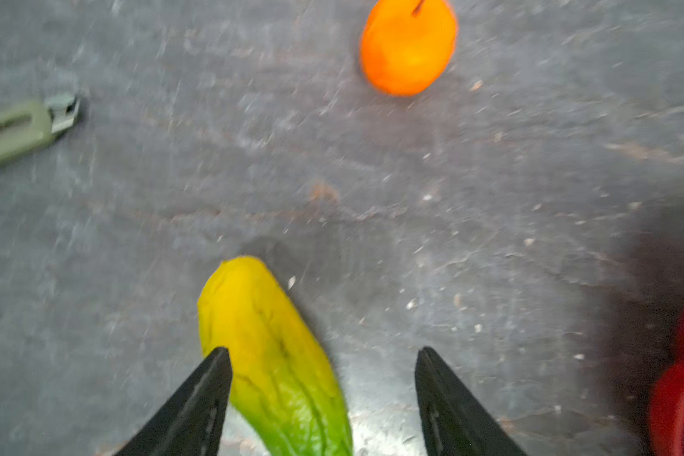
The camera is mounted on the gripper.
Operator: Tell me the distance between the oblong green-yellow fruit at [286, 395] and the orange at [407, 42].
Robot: Approximately 19.1 centimeters.
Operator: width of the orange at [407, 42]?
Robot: Approximately 5.7 centimeters.
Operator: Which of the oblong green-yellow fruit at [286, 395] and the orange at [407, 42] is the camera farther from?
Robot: The orange.
